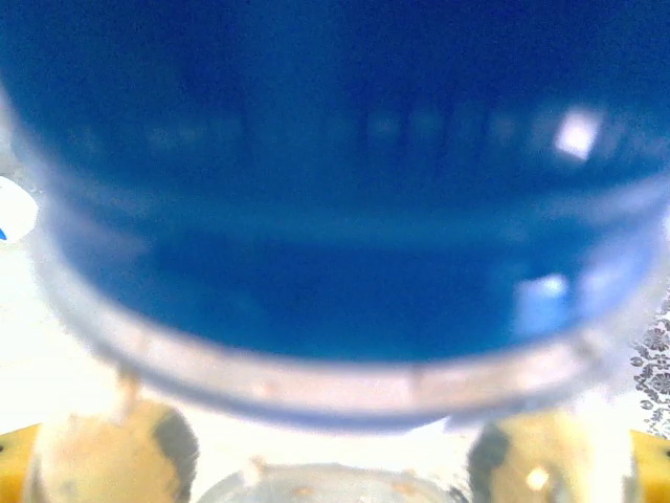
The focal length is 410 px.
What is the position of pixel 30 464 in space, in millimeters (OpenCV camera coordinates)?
(-43, 30, 59)

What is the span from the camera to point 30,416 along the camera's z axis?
23.7 cm

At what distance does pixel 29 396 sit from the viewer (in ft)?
0.78

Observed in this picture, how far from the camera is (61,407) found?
248 millimetres

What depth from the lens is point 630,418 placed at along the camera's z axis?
1.869 ft

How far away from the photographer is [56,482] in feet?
0.20

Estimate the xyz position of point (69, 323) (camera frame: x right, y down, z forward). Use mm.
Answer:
(-163, 43, 257)

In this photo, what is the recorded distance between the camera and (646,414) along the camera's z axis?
0.56 metres

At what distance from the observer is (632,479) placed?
0.06m

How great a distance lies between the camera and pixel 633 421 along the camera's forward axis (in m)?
0.57

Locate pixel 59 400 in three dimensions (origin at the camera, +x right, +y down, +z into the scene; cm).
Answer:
(-16.3, 8.9, 24.8)

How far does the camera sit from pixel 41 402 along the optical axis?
0.792 ft
